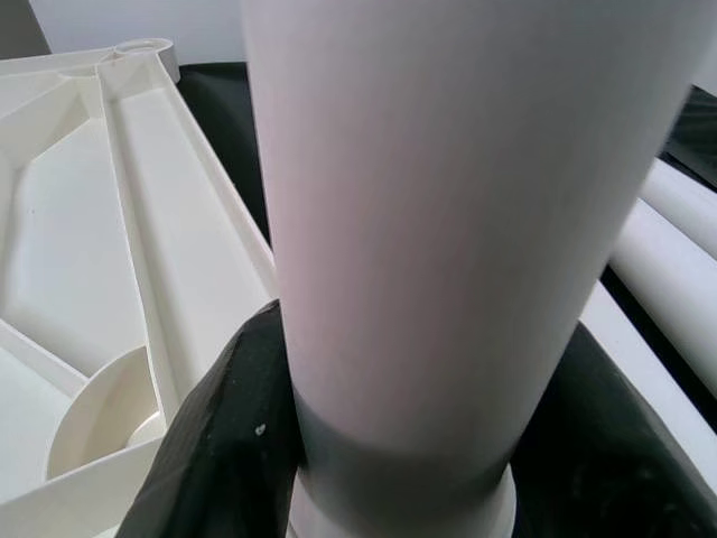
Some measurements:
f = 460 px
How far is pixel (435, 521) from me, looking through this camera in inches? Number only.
2.6
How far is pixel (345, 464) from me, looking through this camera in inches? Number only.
2.4
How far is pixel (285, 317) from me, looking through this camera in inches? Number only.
2.3
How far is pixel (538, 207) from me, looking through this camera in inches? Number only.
1.8
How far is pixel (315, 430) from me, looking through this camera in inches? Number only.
2.4
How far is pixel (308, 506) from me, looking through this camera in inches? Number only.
2.8
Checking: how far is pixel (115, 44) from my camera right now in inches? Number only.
17.9
